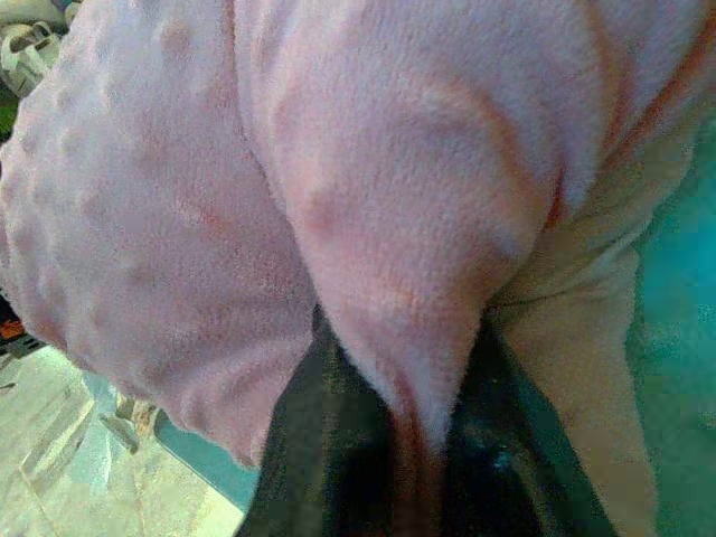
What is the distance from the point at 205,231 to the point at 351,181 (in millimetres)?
48

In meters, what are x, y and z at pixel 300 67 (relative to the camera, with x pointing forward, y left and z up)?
(0.067, 0.009, 0.029)

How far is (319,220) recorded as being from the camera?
0.209 ft

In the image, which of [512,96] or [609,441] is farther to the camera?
[609,441]

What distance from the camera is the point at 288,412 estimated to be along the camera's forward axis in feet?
0.200

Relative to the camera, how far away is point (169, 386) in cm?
11.4

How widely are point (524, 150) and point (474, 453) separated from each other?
0.040 metres

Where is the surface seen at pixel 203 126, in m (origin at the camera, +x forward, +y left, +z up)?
(0.093, 0.033, 0.029)

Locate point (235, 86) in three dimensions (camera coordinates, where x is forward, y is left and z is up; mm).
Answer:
(89, 25, 35)

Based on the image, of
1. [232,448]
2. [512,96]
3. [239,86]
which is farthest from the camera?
[232,448]

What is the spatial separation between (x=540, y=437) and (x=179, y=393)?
8.9 centimetres

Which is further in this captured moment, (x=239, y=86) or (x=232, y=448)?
(x=232, y=448)

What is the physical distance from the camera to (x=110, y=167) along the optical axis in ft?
0.332

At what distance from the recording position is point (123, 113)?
99 mm

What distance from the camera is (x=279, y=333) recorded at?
0.102 metres

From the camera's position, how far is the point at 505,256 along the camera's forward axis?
6.2cm

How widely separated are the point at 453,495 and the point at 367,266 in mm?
33

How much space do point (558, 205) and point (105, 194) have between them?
94mm

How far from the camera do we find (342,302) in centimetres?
6.2

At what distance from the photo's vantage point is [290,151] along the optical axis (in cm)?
6.9

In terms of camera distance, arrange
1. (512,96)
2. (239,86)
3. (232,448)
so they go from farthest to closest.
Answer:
(232,448), (239,86), (512,96)

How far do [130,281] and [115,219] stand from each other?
15 millimetres

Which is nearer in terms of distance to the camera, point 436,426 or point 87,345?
point 436,426
